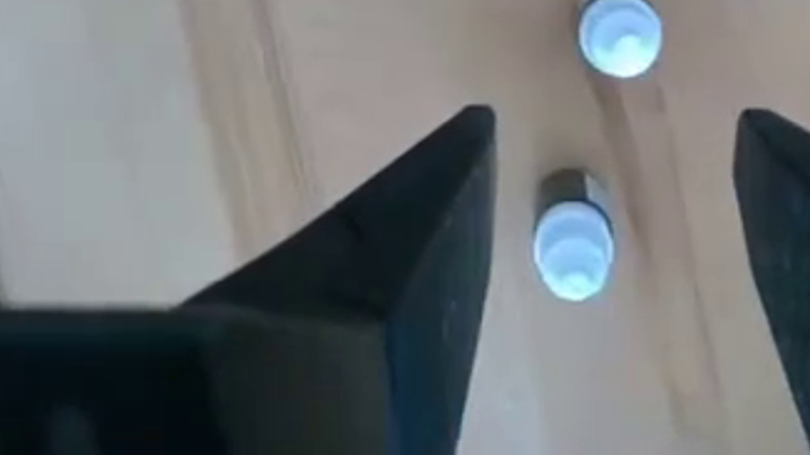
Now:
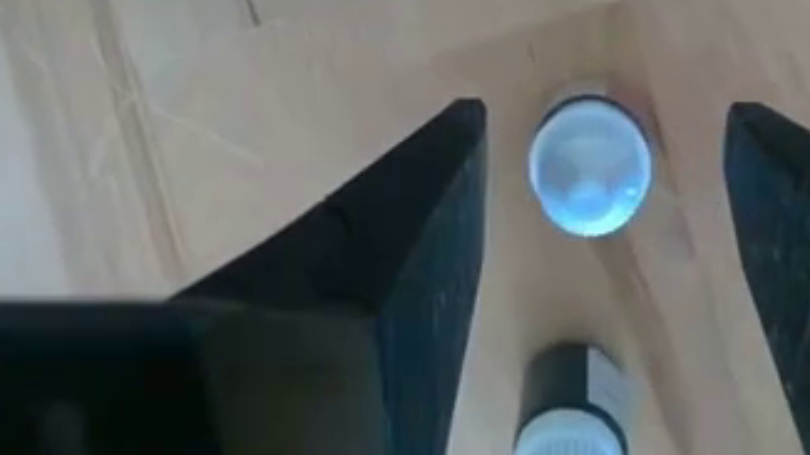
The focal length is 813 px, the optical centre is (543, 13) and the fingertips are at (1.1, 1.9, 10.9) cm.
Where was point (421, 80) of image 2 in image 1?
out of view
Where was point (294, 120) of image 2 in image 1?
out of view
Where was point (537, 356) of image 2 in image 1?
[547, 178]
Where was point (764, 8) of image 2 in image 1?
out of view
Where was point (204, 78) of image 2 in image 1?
out of view
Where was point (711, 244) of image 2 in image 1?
[680, 114]
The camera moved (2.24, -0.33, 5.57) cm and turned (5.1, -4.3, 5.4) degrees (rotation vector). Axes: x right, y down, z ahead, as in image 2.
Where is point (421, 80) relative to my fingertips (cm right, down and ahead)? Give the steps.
In image 1: out of view, so can't triangulate
Depth by eye: about 15.2 cm
Right of the camera = (x - centre x) * depth / focal length = (421 - 543) * 15.2 / 813 = -2.3 cm
Down from the camera = (y - centre y) * depth / focal length = (80 - 13) * 15.2 / 813 = 1.3 cm
From the fingertips = (right, down, depth) - fingertips = (-2.3, 1.3, 15.2) - (1.1, 1.9, 10.9) = (-3.4, -0.6, 4.3) cm
Between the fingers? no
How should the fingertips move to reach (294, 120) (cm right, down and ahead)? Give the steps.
In image 1: out of view, so can't triangulate
Depth by eye: about 15.3 cm
Right of the camera = (x - centre x) * depth / focal length = (294 - 543) * 15.3 / 813 = -4.7 cm
Down from the camera = (y - centre y) * depth / focal length = (120 - 13) * 15.3 / 813 = 2.0 cm
From the fingertips = (right, down, depth) - fingertips = (-4.7, 2.0, 15.3) - (1.1, 1.9, 10.9) = (-5.8, 0.1, 4.4) cm
Between the fingers? no
